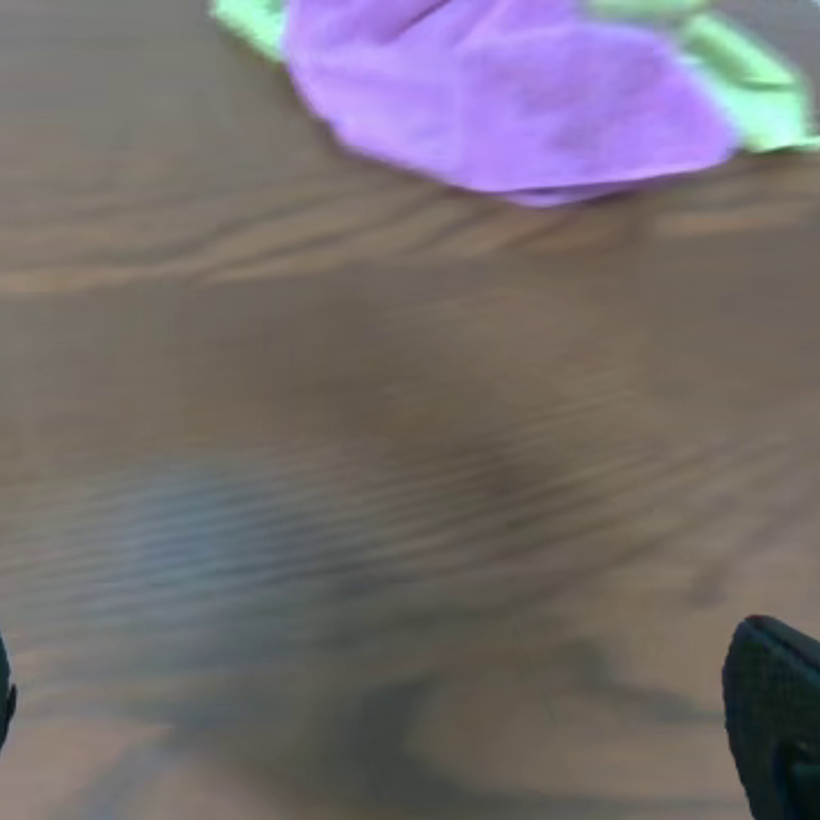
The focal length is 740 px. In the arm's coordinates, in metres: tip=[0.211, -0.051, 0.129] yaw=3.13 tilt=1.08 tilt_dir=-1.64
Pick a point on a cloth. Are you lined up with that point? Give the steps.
Cloth: at (522, 101)
Going straight down, the gripper lands: below the image
Gap right in the image ≈ 0.088 m
Gap up in the image ≈ 0.300 m
Image right, in the arm's axes = (cos(yaw), sin(yaw)) = (cos(3.13), sin(3.13)) = (-1.000, 0.012)
Image up, in the arm's axes = (-sin(yaw), cos(yaw)) = (-0.012, -1.000)
Move = gap right * image right + gap up * image up = 0.088 * (-1.000, 0.012) + 0.300 * (-0.012, -1.000) = (-0.092, -0.299) m
Target = tip + move = (0.211, -0.051) + (-0.092, -0.299) = (0.119, -0.350) m
Distance to move = sqrt((-0.092)^2 + (-0.299)^2) = 0.313 m
Lined up (within 0.02 m)? 0.313 >= 0.02, so no
